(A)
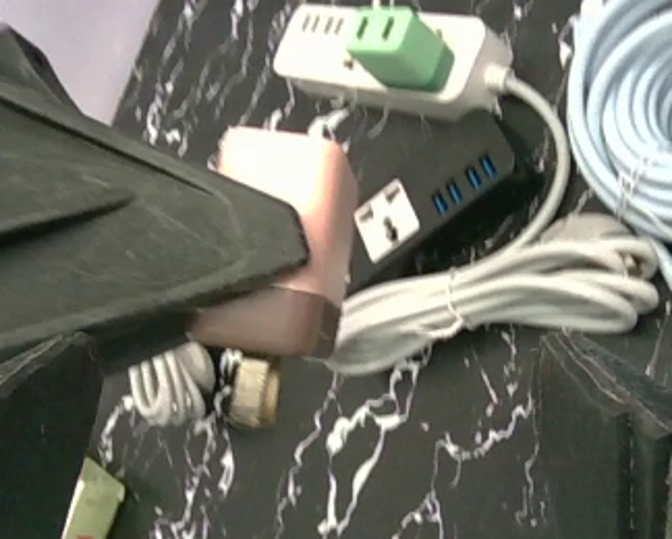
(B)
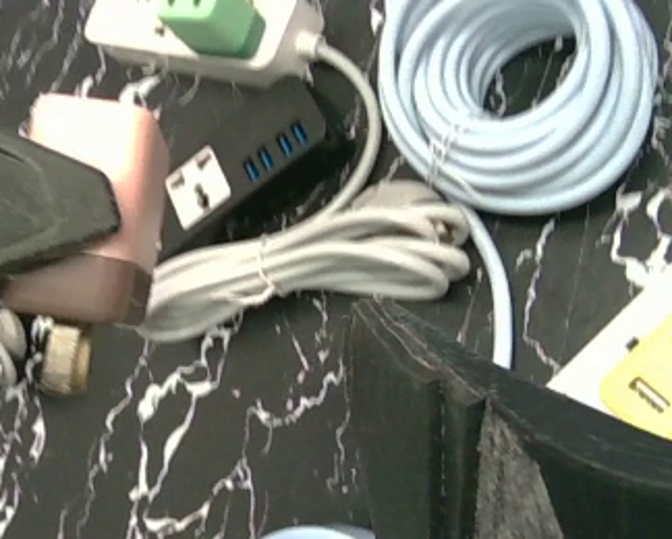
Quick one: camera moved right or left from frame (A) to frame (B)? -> Right
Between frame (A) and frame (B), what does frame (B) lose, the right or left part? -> Left
